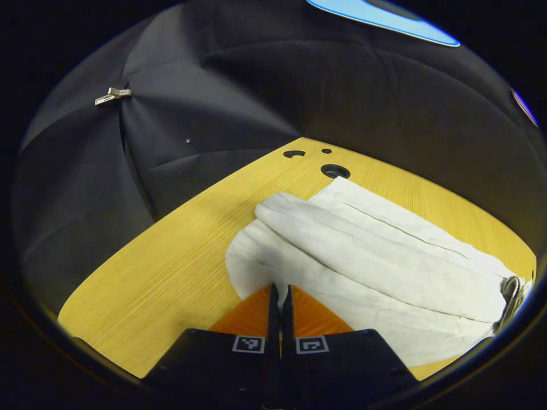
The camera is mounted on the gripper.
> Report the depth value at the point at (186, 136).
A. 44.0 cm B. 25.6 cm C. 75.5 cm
A. 44.0 cm
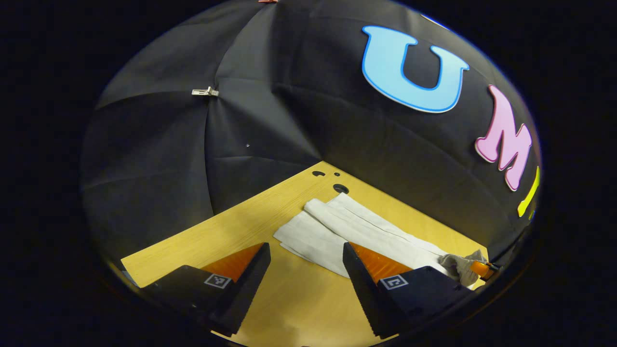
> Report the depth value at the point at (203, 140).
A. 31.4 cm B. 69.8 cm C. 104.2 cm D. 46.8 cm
D. 46.8 cm
